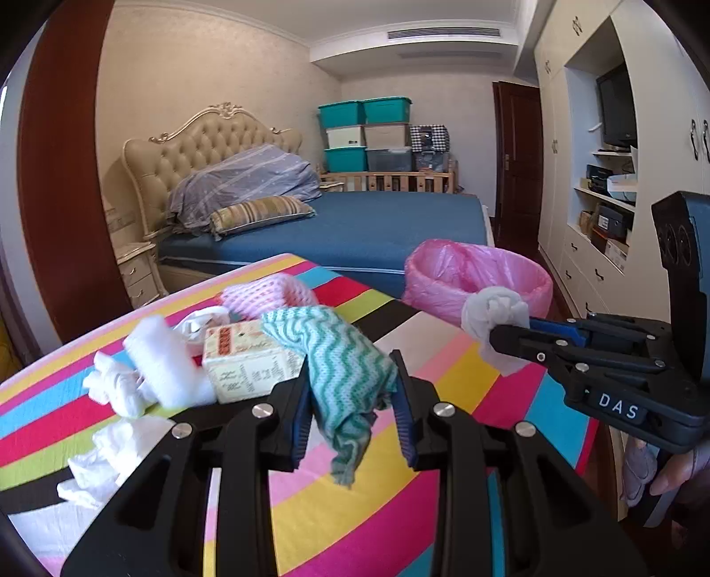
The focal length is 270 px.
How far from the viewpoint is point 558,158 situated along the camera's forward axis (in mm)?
1658

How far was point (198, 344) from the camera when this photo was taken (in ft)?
0.89

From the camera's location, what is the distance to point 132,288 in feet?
4.01

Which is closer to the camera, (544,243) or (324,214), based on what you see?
(324,214)

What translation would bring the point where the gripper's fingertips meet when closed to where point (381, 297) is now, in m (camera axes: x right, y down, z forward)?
(0.037, -0.028, 0.253)

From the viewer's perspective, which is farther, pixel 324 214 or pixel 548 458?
pixel 324 214

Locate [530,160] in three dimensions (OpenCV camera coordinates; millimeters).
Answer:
(2366, -1788, 2813)

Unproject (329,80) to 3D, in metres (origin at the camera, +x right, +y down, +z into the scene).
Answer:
(-0.393, -3.251, 3.264)

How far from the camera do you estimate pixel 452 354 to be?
27.0 centimetres

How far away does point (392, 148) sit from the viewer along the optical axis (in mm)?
2999

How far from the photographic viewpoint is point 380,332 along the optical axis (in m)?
0.31

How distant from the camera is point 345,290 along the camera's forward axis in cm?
41.1

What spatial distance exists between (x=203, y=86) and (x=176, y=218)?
4.352ft

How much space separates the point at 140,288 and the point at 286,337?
1713 mm

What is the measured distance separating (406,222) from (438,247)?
81.2 cm

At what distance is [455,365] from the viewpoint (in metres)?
0.26

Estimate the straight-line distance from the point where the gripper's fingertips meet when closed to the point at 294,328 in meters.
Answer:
0.04

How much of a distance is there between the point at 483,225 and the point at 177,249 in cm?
180.8

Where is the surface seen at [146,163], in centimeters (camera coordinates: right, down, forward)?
(-143.9, -89.0, 131.8)

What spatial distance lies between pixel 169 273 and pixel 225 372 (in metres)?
1.77

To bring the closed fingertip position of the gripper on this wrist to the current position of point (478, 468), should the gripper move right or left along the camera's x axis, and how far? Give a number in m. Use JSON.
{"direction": "right", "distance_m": 0.030}

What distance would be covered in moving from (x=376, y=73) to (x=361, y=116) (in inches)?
48.52

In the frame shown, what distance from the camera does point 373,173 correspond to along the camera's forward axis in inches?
126.76

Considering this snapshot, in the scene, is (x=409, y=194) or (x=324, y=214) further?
(x=409, y=194)

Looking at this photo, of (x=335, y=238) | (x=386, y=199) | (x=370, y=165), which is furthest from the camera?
(x=370, y=165)

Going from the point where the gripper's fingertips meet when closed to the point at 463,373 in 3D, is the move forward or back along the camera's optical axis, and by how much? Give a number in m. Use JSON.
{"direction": "forward", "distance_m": 0.115}

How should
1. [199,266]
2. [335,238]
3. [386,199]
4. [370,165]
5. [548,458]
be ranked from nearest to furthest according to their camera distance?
[548,458] < [335,238] < [199,266] < [386,199] < [370,165]
